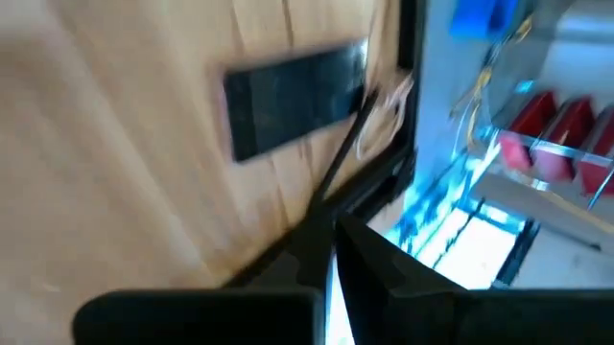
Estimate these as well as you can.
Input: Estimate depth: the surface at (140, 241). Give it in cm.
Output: 20.6cm
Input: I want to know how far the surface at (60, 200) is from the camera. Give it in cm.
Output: 16.3cm
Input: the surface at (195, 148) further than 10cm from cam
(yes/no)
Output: yes
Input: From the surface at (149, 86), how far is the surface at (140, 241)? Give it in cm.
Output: 10.2cm
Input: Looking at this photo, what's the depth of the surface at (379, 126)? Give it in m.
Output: 0.355m
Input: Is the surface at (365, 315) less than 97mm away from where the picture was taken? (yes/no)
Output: yes
